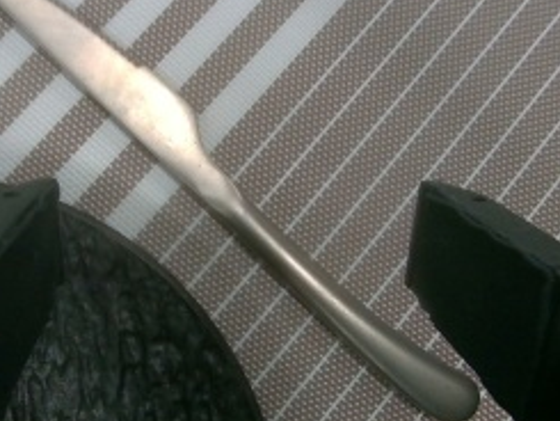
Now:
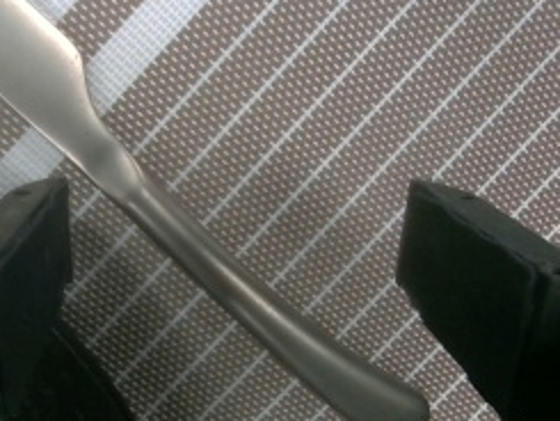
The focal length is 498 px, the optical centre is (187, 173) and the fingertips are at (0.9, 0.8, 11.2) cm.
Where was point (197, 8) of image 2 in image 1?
[272, 80]
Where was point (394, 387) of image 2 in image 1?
[448, 374]
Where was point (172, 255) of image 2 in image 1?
[260, 261]
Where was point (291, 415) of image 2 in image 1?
[363, 401]
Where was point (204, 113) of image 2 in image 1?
[280, 152]
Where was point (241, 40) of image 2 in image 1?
[303, 101]
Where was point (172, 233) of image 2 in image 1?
[260, 243]
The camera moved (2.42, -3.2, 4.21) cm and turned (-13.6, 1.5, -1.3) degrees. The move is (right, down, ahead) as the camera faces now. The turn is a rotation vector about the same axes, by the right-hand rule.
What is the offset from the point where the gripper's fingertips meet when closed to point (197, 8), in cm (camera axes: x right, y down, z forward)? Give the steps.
In image 1: (272, 80)
Lens distortion: small
Corrected for the turn = (272, 80) rotated by (13.6, -1.5, 1.3) degrees = (268, -48)
Shift in x = 268 - 197 = 71 px
Pixels from centre = 268 - 187 = 81 px
Depth = (focal length * move right - pixels from centre * move ahead) / shift = (498 * 2.42 - 81 * 4.21) / 71 = (1205.16 - 341.01) / 71 = 864.15 / 71 = 12.2 cm
Right of the camera = (x - centre x) * depth / focal length = (197 - 187) * 12.2 / 498 = 0.2 cm
Down from the camera = (y - centre y) * depth / focal length = (8 - 173) * 12.2 / 498 = -4.0 cm
From the fingertips = (right, down, depth) - fingertips = (0.2, -4.0, 12.2) - (0.9, 0.8, 11.2) = (-0.7, -4.8, 1.0) cm
Between the fingers? no
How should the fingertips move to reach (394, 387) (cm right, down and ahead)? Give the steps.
In image 1: (448, 374)
Lens distortion: small
Corrected for the turn = (448, 374) rotated by (13.6, -1.5, 1.3) degrees = (413, 250)
Shift in y = 250 - 387 = -137 px
Pixels from centre = 250 - 173 = 77 px
Depth = (focal length * move down - pixels from centre * move ahead) / shift = (498 * (-3.2) - 77 * 4.21) / (-137) = (-1593.6 - 324.17) / (-137) = -1917.77 / (-137) = 14.0 cm
Right of the camera = (x - centre x) * depth / focal length = (394 - 187) * 14.0 / 498 = 5.8 cm
Down from the camera = (y - centre y) * depth / focal length = (387 - 173) * 14.0 / 498 = 6.0 cm
From the fingertips = (right, down, depth) - fingertips = (5.8, 6.0, 14.0) - (0.9, 0.8, 11.2) = (4.9, 5.2, 2.8) cm
Between the fingers? no
